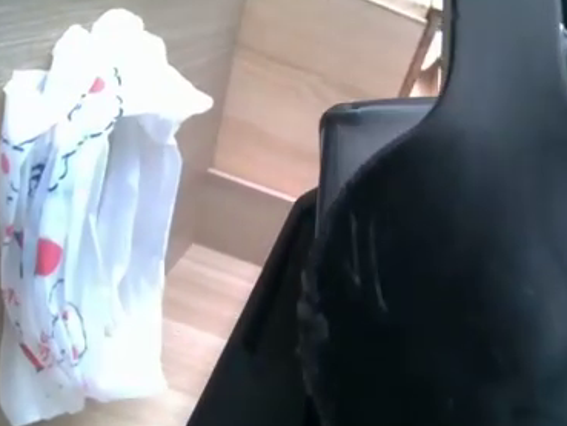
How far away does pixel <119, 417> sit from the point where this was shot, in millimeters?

595 mm

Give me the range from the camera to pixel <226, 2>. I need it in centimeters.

64.7 cm

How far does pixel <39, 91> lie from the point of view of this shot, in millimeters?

349 mm

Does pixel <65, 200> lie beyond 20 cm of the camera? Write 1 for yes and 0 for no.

1

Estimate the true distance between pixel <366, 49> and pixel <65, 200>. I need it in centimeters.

48.0 cm

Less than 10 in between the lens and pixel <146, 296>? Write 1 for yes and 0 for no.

0

